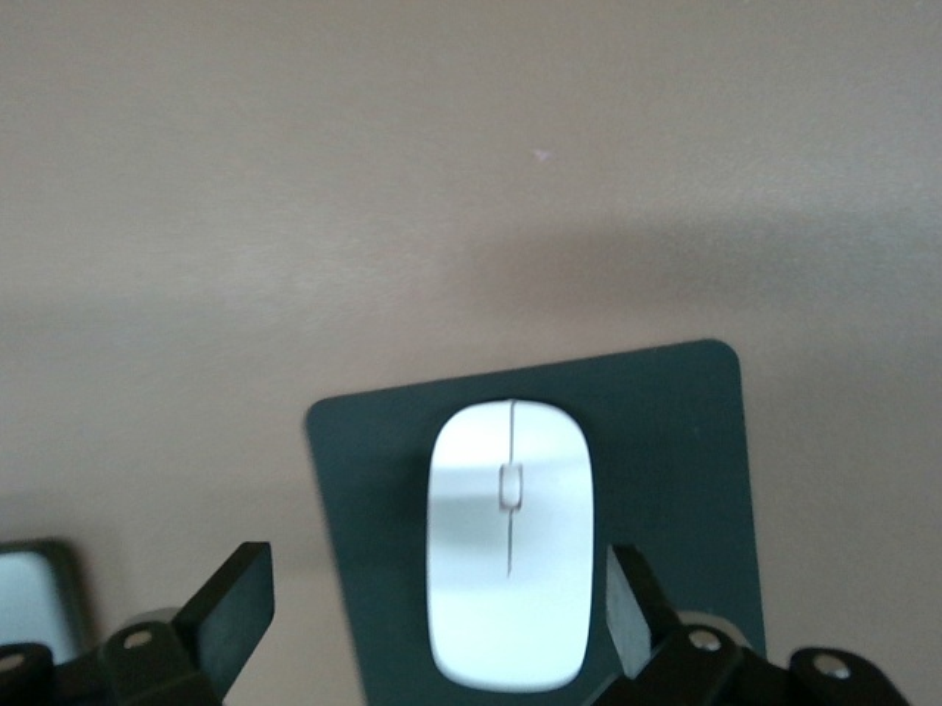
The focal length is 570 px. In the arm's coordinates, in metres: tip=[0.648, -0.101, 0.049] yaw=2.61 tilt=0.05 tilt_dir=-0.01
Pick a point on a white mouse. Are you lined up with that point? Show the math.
White mouse: at (508, 543)
Where the gripper would land: (449, 532)
Error right in the image ≈ 0.020 m
Error up in the image ≈ -0.004 m
Image right, in the arm's axes = (cos(yaw), sin(yaw)) = (cos(2.61), sin(2.61)) = (-0.862, 0.507)
Image up, in the arm's axes = (-sin(yaw), cos(yaw)) = (-0.507, -0.862)
Move = error right × image right + error up × image up = 0.020 × (-0.862, 0.507) + (-0.004) × (-0.507, -0.862) = (-0.015, 0.014) m
Goal = tip + move = (0.648, -0.101) + (-0.015, 0.014) = (0.633, -0.087) m
Distance to move = √((-0.015)² + 0.014²) = 0.021 m
Lined up (within 0.02 m)? 0.021 ≥ 0.02, so no
